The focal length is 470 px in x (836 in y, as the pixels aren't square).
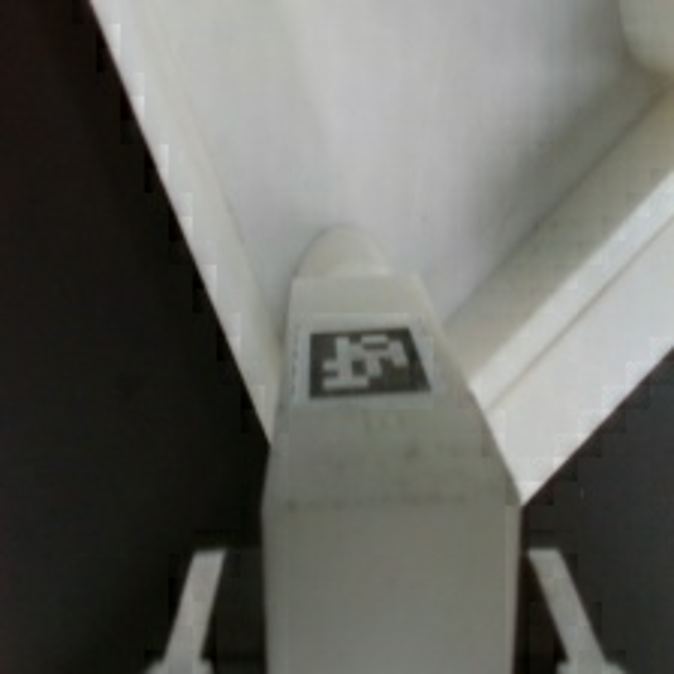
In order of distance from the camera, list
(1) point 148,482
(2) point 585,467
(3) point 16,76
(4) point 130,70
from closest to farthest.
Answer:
(4) point 130,70, (3) point 16,76, (1) point 148,482, (2) point 585,467

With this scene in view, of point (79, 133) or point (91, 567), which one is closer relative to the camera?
point (79, 133)

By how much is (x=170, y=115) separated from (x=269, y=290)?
0.045 metres

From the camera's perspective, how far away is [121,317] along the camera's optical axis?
14.2 cm

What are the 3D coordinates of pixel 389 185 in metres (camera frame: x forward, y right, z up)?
(0.144, 0.014, 0.025)

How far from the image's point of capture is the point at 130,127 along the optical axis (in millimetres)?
133

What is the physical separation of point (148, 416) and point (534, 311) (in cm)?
11.6

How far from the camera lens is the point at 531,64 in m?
0.143

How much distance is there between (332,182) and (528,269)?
61mm

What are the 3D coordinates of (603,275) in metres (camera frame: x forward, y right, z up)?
(0.130, 0.071, 0.009)

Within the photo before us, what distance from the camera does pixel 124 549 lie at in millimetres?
156

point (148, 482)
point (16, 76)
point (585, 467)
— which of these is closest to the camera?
point (16, 76)

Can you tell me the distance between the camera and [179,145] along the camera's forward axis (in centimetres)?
10.9

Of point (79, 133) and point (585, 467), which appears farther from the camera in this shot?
point (585, 467)

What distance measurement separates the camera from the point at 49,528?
0.494ft

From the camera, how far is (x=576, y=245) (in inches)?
5.33

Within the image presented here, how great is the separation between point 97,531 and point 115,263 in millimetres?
51

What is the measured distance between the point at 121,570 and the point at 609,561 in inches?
6.98

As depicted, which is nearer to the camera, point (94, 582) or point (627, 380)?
point (627, 380)

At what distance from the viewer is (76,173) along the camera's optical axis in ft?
0.437

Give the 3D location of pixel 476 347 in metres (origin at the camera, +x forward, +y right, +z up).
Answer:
(0.137, 0.039, -0.003)

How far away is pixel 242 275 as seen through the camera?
0.127 metres

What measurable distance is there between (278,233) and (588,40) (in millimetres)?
99
